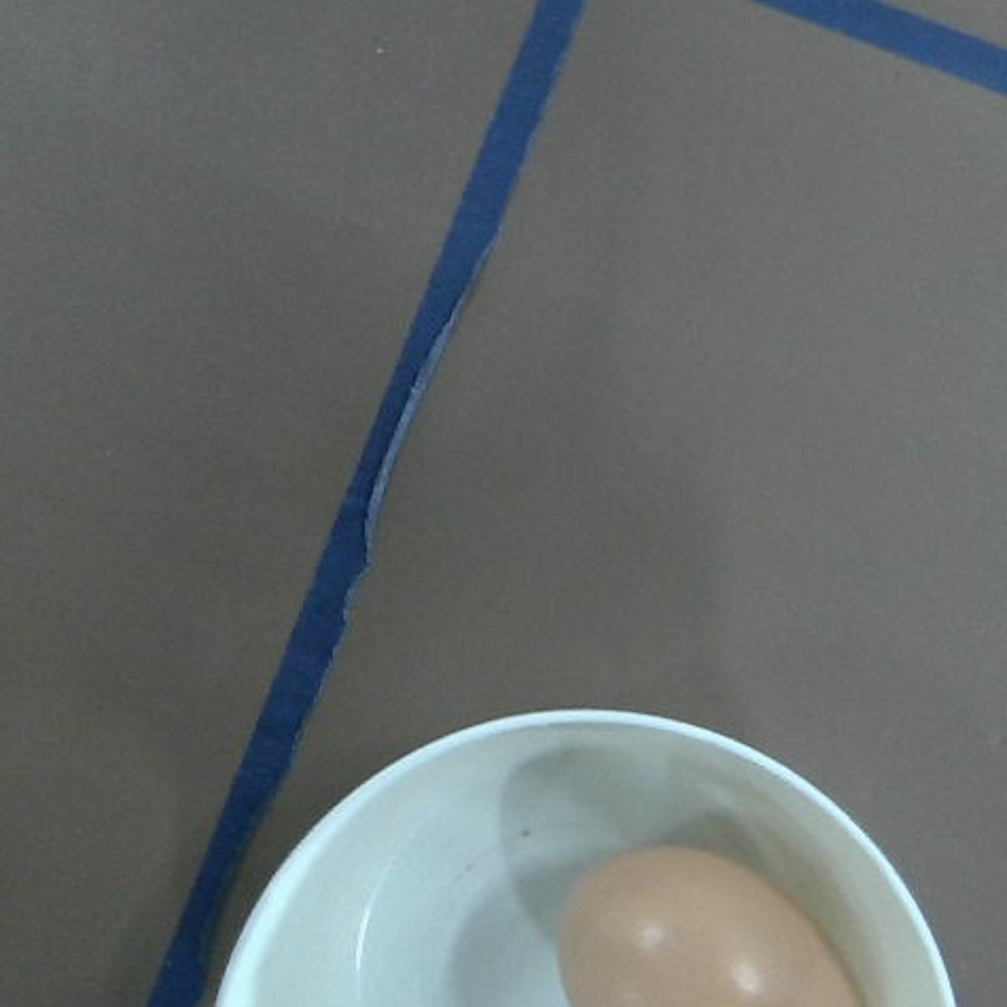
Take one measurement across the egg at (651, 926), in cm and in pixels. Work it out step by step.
Physical size ≈ 4.9 cm
Endpoints: (562, 926), (815, 926)
Apparent size = 815 - 562 = 253 px
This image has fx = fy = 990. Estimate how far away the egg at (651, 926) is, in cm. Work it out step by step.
Depth = focal length · physical size / apparent size = 990 · 4.9 / 253 = 19.2 cm
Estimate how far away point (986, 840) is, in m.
0.207
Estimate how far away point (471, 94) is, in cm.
21.3
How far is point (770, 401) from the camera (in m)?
0.211
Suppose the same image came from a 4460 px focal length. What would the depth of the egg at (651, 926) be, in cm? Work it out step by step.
Depth = focal length · physical size / apparent size = 4460 · 4.9 / 253 = 86.4 cm
